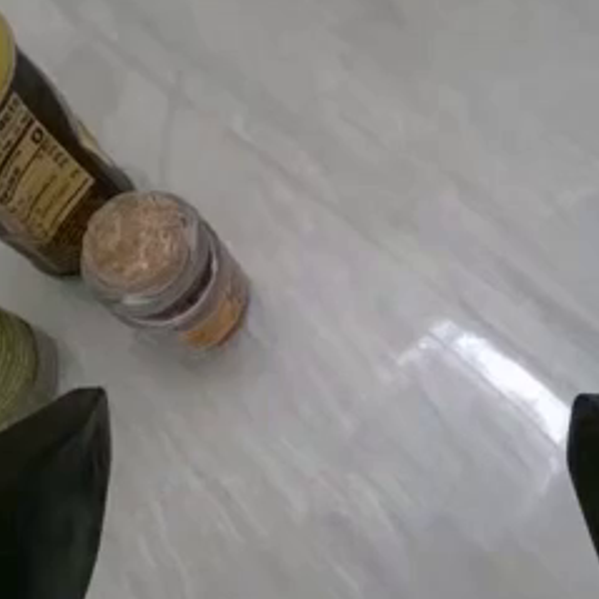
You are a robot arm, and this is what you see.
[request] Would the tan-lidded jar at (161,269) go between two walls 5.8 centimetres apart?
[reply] yes
